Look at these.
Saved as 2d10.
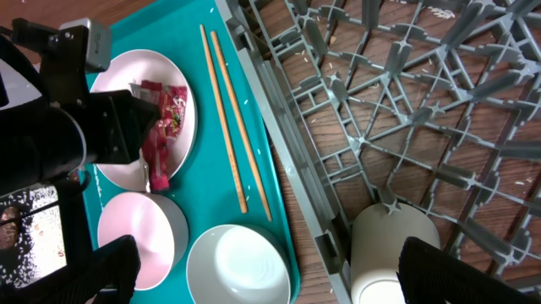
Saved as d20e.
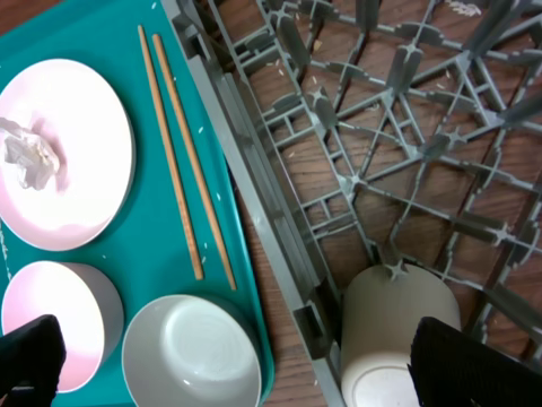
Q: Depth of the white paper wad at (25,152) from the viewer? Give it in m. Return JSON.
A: {"result_m": 0.359}
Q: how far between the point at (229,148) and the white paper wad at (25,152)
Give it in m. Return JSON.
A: {"result_m": 0.277}
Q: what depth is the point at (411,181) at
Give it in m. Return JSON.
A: {"result_m": 0.280}
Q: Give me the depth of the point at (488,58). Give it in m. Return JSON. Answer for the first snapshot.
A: {"result_m": 0.243}
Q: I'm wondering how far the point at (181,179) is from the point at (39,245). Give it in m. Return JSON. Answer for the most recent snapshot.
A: {"result_m": 0.173}
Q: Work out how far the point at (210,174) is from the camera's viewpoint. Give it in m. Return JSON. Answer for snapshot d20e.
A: {"result_m": 0.320}
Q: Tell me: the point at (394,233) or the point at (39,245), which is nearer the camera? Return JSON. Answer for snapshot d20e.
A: {"result": "point at (394,233)"}
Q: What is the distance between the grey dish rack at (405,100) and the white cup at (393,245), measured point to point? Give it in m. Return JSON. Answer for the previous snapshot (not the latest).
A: {"result_m": 0.139}
